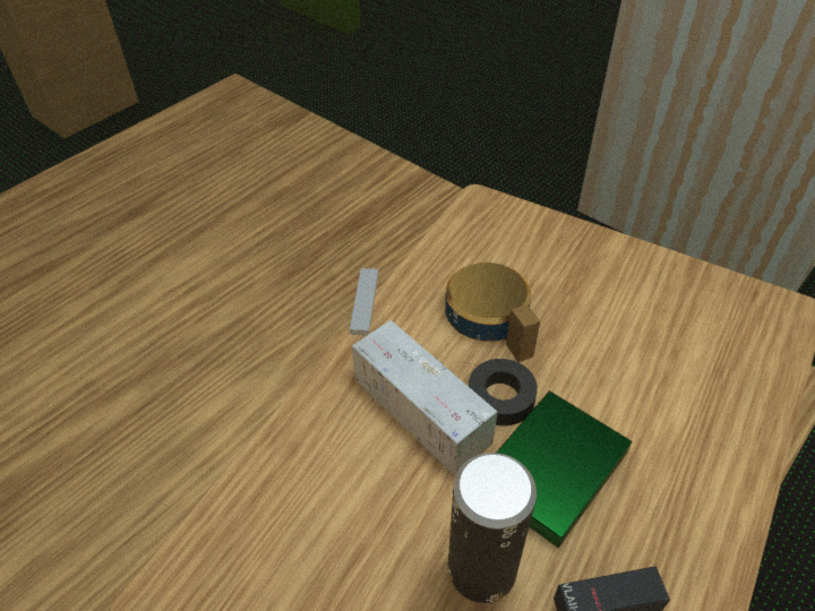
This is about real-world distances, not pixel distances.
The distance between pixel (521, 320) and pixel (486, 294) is 6.1 centimeters.
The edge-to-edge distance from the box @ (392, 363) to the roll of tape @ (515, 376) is 1.1 centimeters.
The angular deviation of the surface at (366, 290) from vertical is 90 deg.
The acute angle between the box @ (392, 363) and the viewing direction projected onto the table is 40 deg.
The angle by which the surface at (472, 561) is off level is 90 deg.
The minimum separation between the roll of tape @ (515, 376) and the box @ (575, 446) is 0.4 centimeters.
